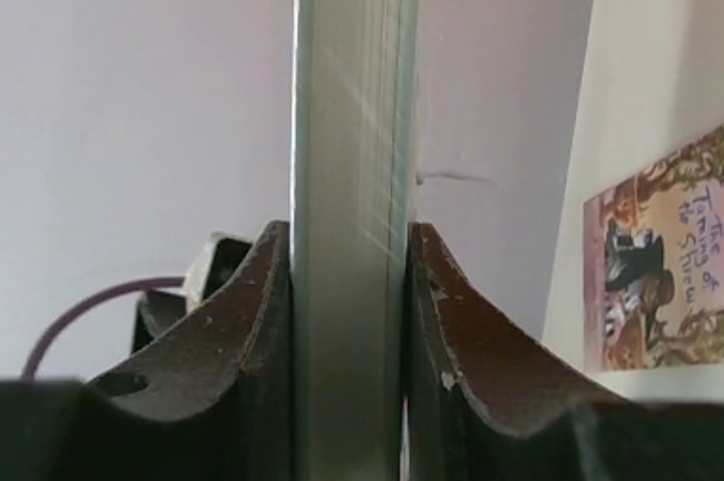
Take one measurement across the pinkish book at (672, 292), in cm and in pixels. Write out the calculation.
Actual size ≈ 12.7 cm
Opposite edges: (661, 161), (678, 364)
Apparent size = √((678 − 661)² + (364 − 161)²) = 204 px
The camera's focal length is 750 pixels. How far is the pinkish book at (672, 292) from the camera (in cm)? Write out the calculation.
Depth = focal length × actual size / apparent size = 750 × 12.7 / 204 = 46.7 cm
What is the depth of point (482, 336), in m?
0.09
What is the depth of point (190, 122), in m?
0.67
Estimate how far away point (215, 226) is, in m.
0.68
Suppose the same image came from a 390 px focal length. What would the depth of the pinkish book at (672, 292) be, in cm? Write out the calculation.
Depth = focal length × actual size / apparent size = 390 × 12.7 / 204 = 24.3 cm
